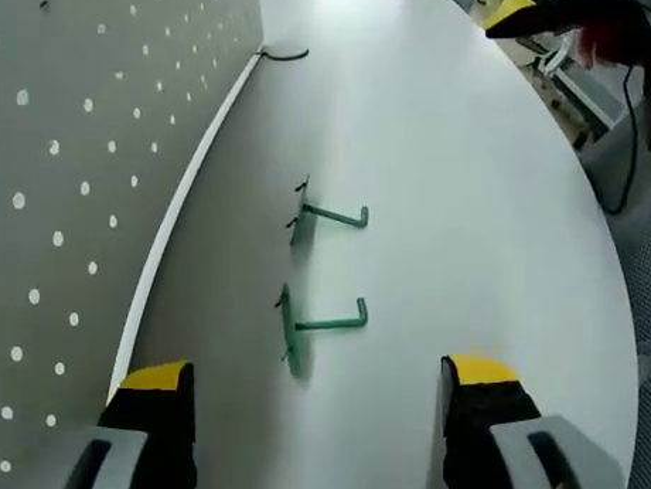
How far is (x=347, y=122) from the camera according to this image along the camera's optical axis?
0.227 meters

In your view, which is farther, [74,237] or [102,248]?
[102,248]

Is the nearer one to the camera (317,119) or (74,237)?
(74,237)

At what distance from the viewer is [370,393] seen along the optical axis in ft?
0.434

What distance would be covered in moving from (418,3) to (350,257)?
1.956 ft

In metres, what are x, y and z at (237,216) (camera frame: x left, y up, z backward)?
(0.055, 0.017, -0.182)

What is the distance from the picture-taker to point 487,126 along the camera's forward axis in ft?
0.766

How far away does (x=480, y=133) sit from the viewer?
0.227m

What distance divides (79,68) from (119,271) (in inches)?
3.98

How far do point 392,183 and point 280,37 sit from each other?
0.284 m

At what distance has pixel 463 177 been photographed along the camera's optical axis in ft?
0.656

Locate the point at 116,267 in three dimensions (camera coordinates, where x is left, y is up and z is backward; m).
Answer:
(0.106, -0.013, -0.126)

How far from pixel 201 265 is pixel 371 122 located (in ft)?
0.556

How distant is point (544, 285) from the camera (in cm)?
15.7

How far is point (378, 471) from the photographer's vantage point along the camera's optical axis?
112 millimetres

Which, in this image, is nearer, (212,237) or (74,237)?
(74,237)

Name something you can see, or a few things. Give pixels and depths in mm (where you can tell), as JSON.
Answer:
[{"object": "pegboard", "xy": [29, 160]}, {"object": "white table", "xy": [453, 160], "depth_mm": 209}]

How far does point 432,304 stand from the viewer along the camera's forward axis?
0.154m
